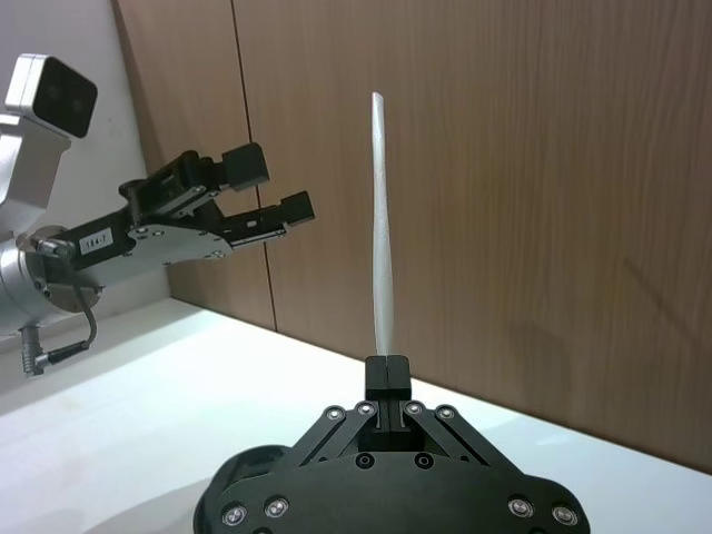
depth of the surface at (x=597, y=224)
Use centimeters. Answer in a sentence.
The camera's distance to the surface at (x=597, y=224) comes out to 40.0 cm.
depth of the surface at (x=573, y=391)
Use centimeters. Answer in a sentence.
The camera's distance to the surface at (x=573, y=391) comes out to 46.2 cm.
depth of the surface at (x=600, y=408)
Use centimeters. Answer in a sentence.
The camera's distance to the surface at (x=600, y=408) comes out to 45.0 cm.
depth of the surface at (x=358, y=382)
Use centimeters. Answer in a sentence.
The camera's distance to the surface at (x=358, y=382) comes out to 59.7 cm.
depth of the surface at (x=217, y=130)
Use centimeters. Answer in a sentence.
The camera's distance to the surface at (x=217, y=130) comes out to 73.3 cm.
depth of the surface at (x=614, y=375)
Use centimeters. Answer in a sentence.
The camera's distance to the surface at (x=614, y=375) comes out to 43.1 cm.
